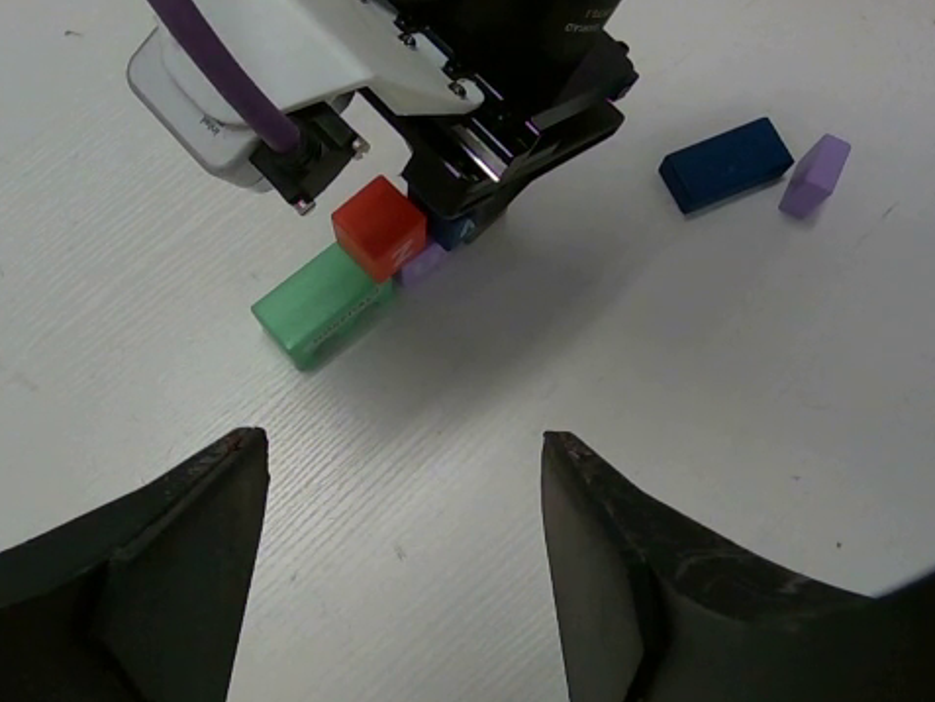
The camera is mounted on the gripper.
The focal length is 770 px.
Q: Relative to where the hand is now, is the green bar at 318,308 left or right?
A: left
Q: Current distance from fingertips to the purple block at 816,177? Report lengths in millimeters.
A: 308 mm
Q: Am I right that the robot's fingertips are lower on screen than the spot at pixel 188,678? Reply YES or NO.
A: NO
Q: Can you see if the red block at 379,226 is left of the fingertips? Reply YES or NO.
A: YES
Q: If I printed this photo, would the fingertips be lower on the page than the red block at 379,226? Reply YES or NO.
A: YES
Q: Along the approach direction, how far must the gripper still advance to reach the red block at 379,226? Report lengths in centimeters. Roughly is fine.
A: 17 cm
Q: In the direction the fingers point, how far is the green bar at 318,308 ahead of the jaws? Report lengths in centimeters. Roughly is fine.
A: 16 cm
